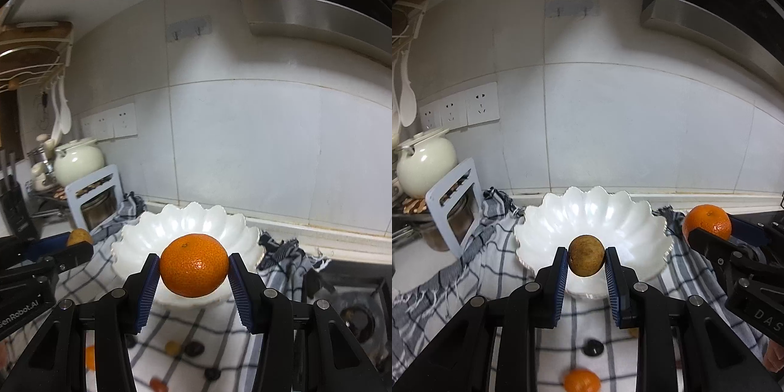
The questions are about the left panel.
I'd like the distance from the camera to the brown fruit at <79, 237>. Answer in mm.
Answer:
141 millimetres from the camera.
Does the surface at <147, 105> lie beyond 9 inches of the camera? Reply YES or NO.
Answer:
YES.
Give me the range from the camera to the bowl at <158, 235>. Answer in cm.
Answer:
41.6 centimetres, roughly.
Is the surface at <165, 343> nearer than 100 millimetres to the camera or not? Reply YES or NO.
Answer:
NO.
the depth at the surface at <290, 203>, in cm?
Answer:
Somewhere near 38.6 centimetres.
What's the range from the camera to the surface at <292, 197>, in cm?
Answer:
Looks like 37.9 centimetres.
